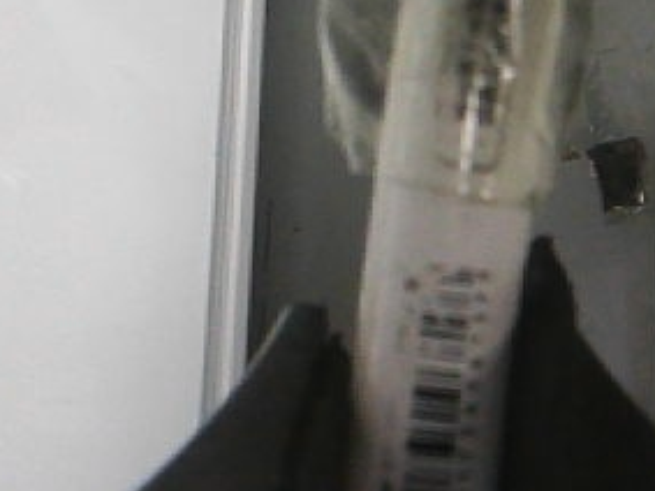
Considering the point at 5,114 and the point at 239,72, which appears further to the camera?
the point at 239,72

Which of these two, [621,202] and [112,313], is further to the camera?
[621,202]

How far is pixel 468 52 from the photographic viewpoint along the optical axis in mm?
101

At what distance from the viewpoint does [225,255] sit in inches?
16.12

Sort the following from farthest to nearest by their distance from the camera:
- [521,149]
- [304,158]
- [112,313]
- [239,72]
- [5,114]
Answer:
[304,158]
[239,72]
[112,313]
[5,114]
[521,149]

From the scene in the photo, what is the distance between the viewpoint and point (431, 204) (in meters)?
0.104

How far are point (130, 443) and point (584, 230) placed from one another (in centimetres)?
75.5

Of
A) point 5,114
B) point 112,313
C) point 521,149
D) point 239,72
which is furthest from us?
point 239,72

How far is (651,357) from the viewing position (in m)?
1.044

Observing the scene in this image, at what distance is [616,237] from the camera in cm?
106.1

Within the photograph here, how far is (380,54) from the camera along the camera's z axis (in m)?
0.111

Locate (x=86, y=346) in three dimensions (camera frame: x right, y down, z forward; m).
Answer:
(-0.075, 0.031, 0.370)

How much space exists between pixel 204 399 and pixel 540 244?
29.7 centimetres

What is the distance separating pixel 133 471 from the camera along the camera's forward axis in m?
0.383

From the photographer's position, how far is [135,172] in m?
0.384

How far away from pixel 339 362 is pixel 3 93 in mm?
263

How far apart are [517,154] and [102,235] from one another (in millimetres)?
286

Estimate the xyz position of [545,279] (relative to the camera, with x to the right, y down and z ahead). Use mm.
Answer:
(22, 3, 114)

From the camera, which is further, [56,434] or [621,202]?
[621,202]

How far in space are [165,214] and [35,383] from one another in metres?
0.070

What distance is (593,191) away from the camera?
1069 millimetres

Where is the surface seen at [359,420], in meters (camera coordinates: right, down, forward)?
(0.003, 0.016, 0.109)

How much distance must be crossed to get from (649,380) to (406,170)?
990 millimetres
